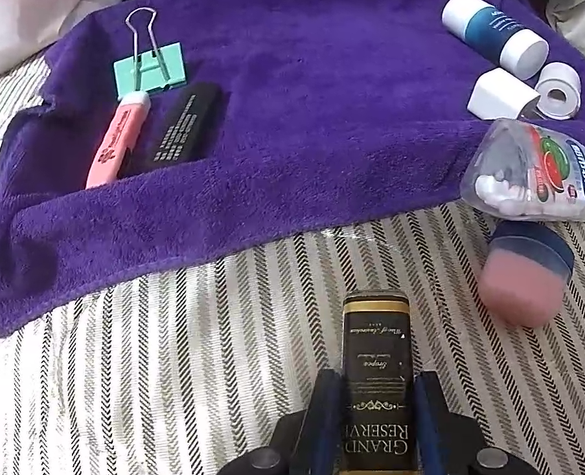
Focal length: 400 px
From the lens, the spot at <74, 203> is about 5 inches away.
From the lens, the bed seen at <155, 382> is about 5 inches away.
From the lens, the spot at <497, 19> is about 8 inches away.
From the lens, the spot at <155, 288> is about 6 inches away.
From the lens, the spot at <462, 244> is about 6 inches away.
